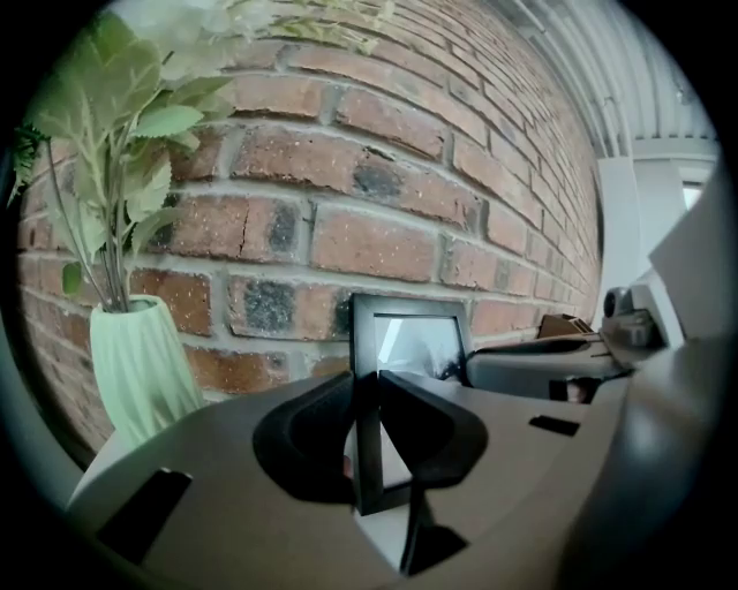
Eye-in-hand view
Q: Depth reading at the point at 436,161 (cm)?
A: 13.5
Q: How far is the point at 366,421 from where the picture was taken (cm)?
A: 10.2
Q: I want to know how far the point at 344,299 is from the camera. Give it in cm.
A: 13.4
Q: If I'm looking through this camera, how far away is the point at 337,220 (cm)?
A: 12.1
